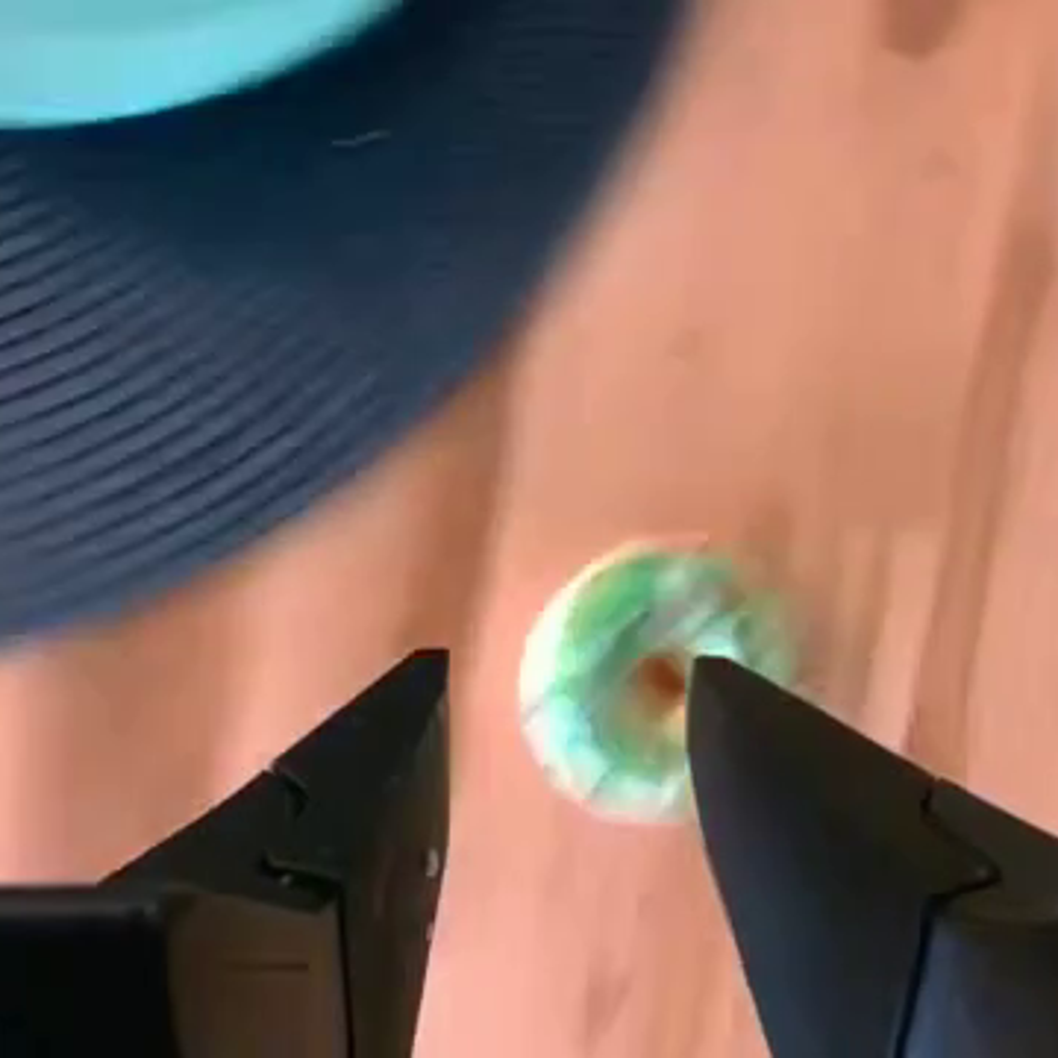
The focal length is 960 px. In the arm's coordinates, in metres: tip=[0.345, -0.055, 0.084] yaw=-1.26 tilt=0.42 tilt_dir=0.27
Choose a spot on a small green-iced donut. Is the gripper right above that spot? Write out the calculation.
Small green-iced donut: at (650, 677)
Going straight down, the gripper lands at: (549, 663)
Offset right in the picture: about 0.020 m
Offset up in the picture: about -0.003 m
Picture right, in the arm's axes = (cos(yaw), sin(yaw)) = (cos(-1.26), sin(-1.26)) = (0.306, -0.952)
Picture up, in the arm's axes = (-sin(yaw), cos(yaw)) = (0.952, 0.306)
Move = offset right * picture right + offset up * picture up = 0.020 * (0.306, -0.952) + (-0.003) * (0.952, 0.306) = (0.003, -0.020) m
Goal = tip + move = (0.345, -0.055) + (0.003, -0.020) = (0.348, -0.075) m
Distance to move = sqrt(0.003^2 + (-0.020)^2) = 0.02022 m
Lined up (within 0.02 m)? 0.02022 >= 0.02, so no
